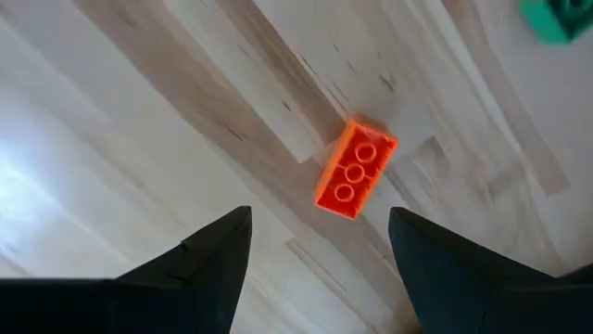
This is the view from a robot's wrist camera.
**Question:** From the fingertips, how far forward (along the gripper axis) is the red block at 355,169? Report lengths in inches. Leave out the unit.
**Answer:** 3.9

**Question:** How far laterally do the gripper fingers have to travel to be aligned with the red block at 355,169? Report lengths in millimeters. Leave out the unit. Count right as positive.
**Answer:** 29

